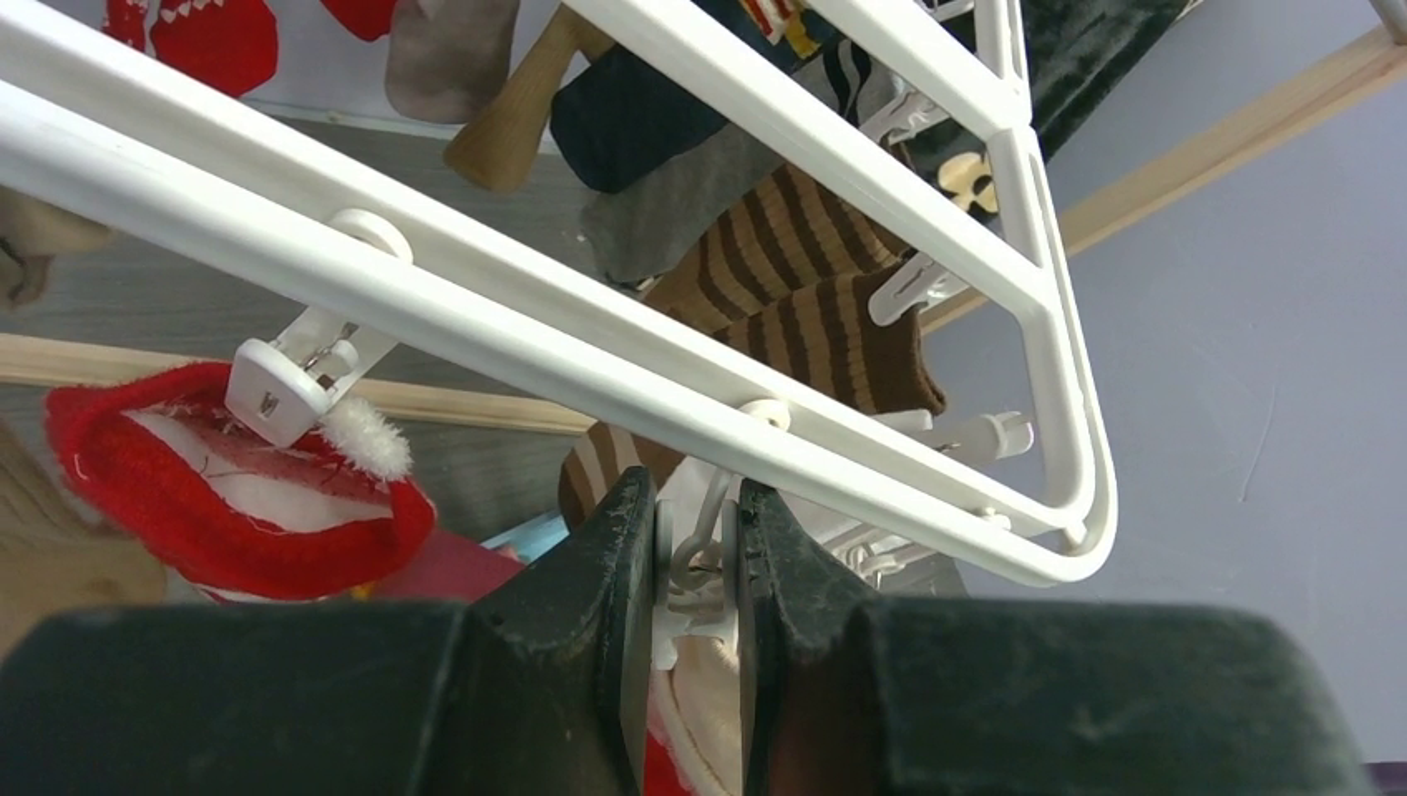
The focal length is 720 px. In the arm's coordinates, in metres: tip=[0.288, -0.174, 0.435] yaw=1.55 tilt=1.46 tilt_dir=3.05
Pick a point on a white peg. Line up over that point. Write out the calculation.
White peg: at (699, 556)
Where the gripper would land: (691, 488)
Gap right in the picture ≈ 0.000 m
Gap up in the picture ≈ -0.015 m
Picture right, in the arm's axes = (cos(yaw), sin(yaw)) = (cos(1.55), sin(1.55)) = (0.021, 1.000)
Picture up, in the arm's axes = (-sin(yaw), cos(yaw)) = (-1.000, 0.021)
Move = gap right · picture right + gap up · picture up = 0.000 · (0.021, 1.000) + (-0.015) · (-1.000, 0.021) = (0.015, 0.000) m
Target = tip + move = (0.288, -0.174) + (0.015, 0.000) = (0.303, -0.174) m
Distance to move = √(0.015² + 0.000²) = 0.015 m
Lined up before moving (within 0.02 m)? 0.015 < 0.02, so yes
